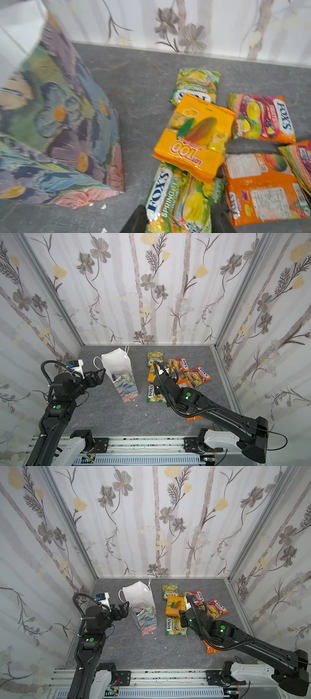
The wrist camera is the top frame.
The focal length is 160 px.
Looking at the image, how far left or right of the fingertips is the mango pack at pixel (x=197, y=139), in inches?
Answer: right by 1.8
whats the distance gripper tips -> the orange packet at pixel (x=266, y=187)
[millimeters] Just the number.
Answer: 279
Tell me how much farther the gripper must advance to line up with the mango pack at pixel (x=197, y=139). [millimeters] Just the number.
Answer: 222
